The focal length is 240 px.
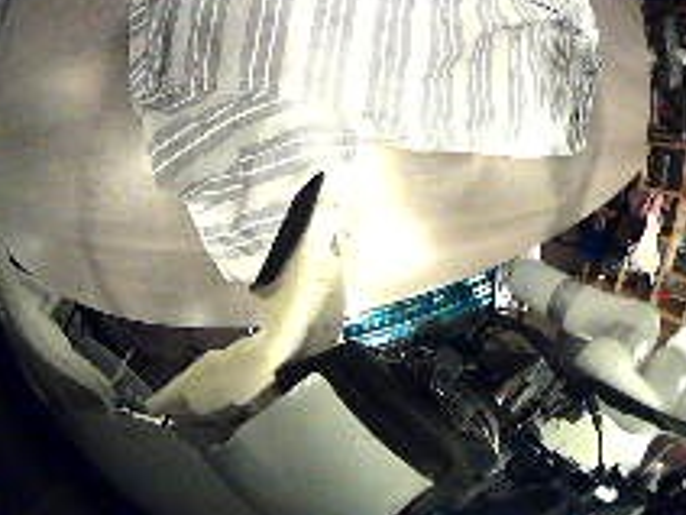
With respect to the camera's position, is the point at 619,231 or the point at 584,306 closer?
the point at 584,306

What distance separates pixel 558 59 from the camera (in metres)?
0.179

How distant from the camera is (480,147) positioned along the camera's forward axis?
0.748ft

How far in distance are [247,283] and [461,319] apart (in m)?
0.416

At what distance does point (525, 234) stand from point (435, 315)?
233mm

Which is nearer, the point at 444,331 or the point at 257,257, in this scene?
the point at 257,257

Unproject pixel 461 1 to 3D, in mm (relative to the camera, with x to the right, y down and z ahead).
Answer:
(110, -259, 138)

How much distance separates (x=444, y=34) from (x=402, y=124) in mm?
109

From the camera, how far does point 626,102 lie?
0.233 m

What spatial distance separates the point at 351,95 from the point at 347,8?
0.276ft

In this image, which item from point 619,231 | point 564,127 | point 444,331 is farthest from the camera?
point 619,231

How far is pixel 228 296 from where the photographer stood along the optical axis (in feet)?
0.901

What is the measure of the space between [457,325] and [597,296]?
27.8cm

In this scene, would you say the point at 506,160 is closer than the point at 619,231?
Yes

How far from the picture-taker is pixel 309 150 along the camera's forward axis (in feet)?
0.655

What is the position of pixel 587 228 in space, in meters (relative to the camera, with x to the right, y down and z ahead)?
(2.126, -0.045, 1.523)

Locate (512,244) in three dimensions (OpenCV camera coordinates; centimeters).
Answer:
(25.0, -0.2, 32.0)

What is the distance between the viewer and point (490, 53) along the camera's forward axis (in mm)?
170

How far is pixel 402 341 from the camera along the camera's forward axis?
1.603 ft

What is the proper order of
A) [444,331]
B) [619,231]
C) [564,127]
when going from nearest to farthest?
[564,127], [444,331], [619,231]

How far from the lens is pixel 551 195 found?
0.296m

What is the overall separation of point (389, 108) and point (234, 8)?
0.570 feet

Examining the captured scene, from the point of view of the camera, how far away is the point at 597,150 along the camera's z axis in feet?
0.904
